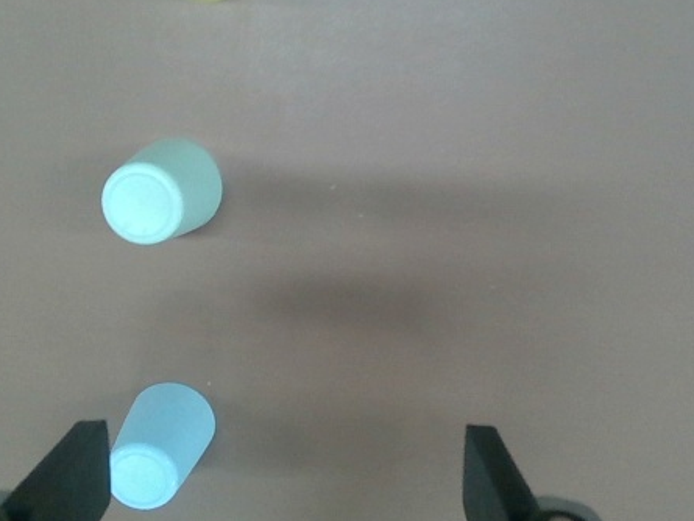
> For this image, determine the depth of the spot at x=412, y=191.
478 mm.
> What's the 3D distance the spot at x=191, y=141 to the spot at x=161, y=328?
162 mm.
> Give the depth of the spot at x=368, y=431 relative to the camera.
538 mm.
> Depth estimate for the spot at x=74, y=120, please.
464 mm.
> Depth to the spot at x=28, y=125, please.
465 mm.
